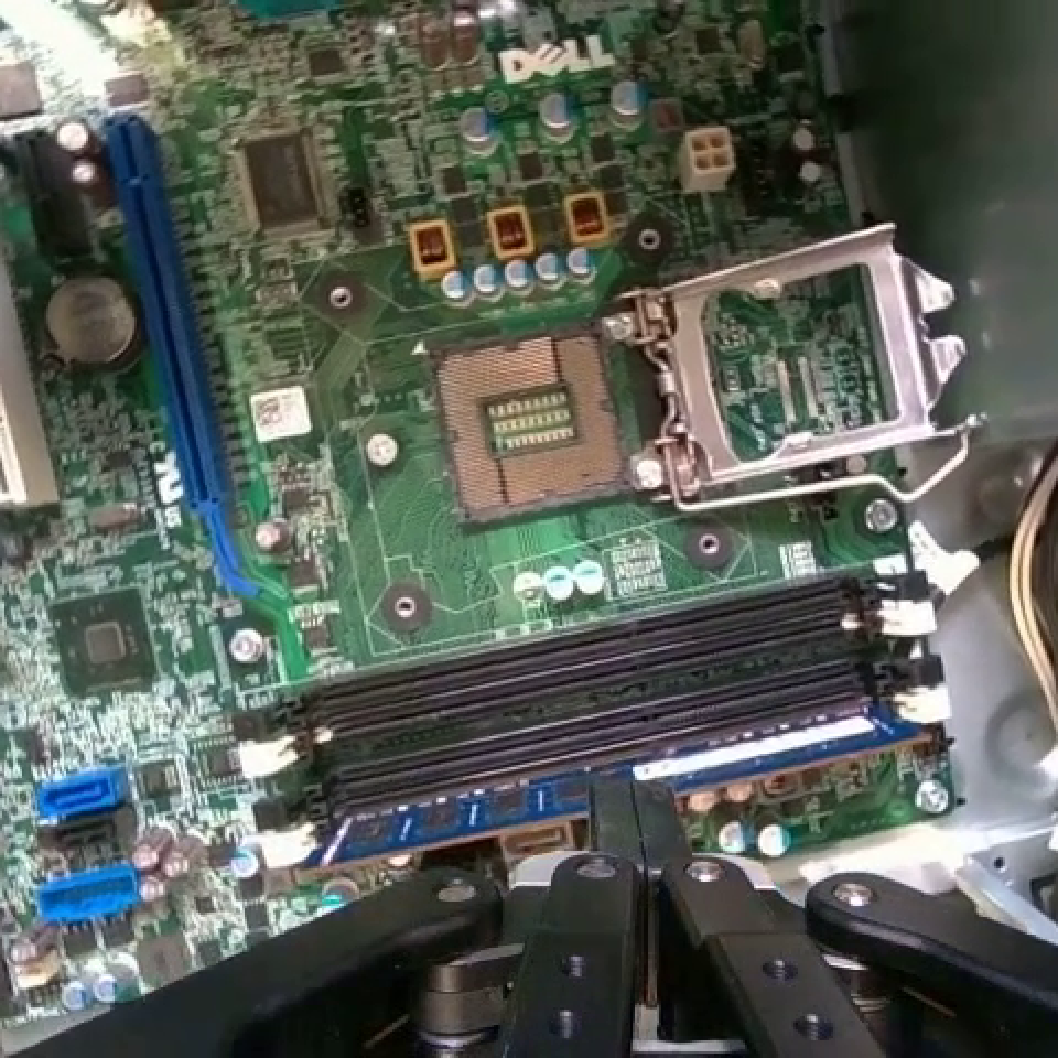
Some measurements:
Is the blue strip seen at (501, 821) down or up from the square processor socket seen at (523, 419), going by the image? down
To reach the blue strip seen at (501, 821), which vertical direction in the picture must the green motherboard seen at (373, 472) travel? down
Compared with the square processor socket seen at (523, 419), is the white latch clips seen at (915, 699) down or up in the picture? down
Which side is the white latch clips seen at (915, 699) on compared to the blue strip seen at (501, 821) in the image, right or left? right
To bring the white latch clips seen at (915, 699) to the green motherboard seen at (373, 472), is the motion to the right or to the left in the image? left
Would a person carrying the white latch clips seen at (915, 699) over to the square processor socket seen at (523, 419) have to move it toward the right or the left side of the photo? left
